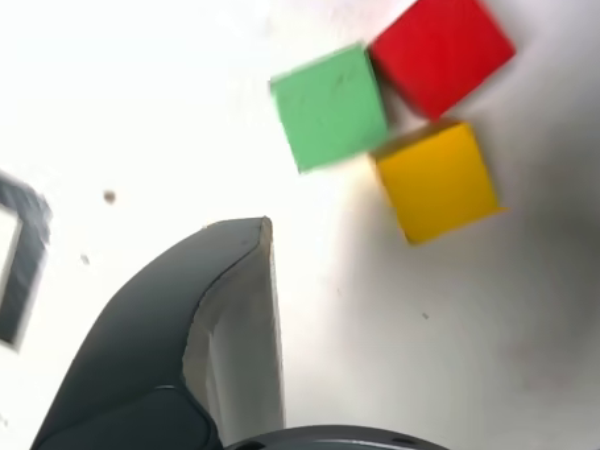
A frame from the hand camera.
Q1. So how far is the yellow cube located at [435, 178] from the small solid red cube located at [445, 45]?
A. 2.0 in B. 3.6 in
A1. A

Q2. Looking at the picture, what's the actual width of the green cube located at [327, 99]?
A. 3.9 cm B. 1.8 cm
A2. A

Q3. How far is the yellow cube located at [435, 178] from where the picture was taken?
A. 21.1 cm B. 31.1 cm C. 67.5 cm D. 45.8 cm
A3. A

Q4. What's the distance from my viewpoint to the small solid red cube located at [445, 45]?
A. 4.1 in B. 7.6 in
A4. B

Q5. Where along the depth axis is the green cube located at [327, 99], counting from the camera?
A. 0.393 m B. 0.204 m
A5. B

